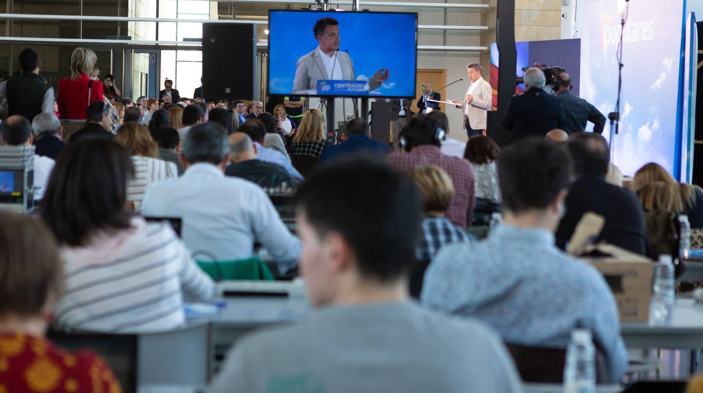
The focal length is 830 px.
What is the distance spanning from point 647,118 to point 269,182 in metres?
5.46

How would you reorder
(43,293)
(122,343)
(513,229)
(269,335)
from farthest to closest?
(513,229) > (122,343) > (43,293) > (269,335)

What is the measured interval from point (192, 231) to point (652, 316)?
5.93ft

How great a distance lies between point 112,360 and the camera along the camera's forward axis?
1.46 m

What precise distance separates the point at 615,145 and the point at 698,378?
8.77 m

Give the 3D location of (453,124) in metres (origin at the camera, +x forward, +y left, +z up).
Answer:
(17.73, -2.19, 1.55)

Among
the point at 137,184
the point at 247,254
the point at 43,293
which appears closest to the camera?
the point at 43,293

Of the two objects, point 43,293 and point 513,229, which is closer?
point 43,293

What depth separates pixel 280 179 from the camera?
4793 mm

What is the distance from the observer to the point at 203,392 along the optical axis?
1419mm

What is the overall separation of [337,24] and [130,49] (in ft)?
31.0

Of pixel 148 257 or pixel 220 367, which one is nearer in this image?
pixel 148 257

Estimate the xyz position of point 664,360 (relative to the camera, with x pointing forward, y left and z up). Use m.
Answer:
(4.20, -1.59, -0.83)

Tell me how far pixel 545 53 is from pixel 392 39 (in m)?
5.92

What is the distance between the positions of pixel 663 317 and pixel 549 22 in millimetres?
14378

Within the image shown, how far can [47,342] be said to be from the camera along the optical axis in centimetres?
128

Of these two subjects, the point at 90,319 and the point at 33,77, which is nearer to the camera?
the point at 90,319

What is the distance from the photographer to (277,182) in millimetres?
4684

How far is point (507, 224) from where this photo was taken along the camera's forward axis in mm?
2002

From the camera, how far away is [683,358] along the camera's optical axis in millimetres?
4207

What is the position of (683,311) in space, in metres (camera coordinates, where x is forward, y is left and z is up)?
(2.72, -1.09, -0.38)

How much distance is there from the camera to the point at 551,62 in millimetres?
13156

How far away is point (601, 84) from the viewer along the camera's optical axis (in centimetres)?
1006
